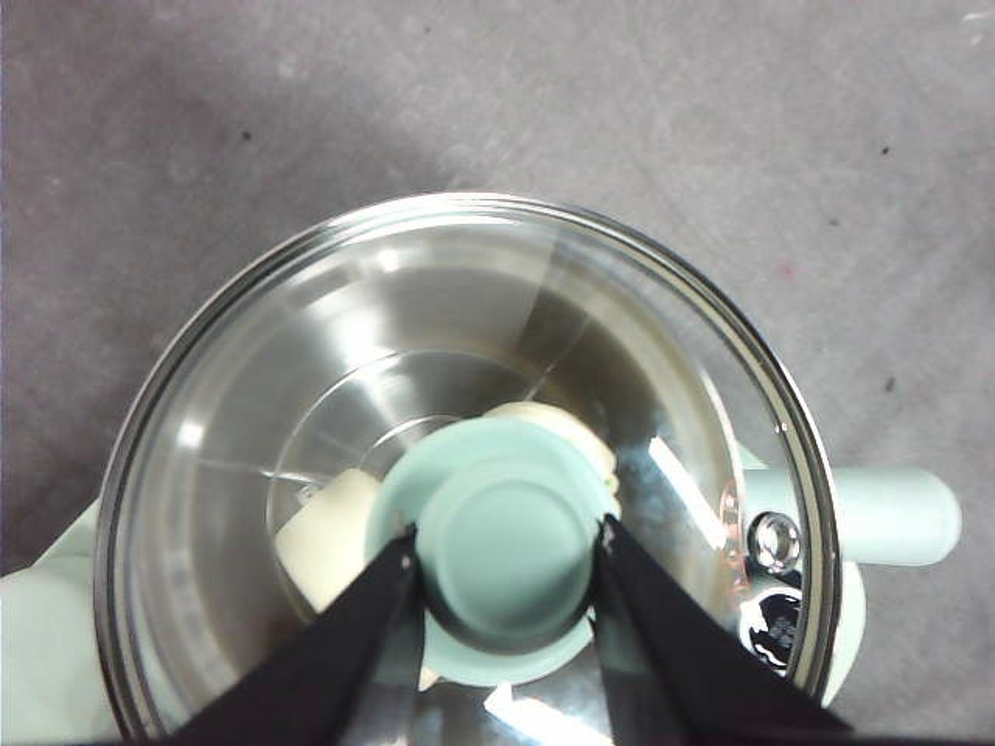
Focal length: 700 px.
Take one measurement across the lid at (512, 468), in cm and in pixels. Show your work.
Physical size ≈ 15.3 cm
Edge pixels: (109, 468), (826, 468)
Size in the image = 826 − 109 = 717 px
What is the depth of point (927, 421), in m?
0.36
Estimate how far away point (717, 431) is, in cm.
17.4
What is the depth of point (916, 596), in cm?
34.3
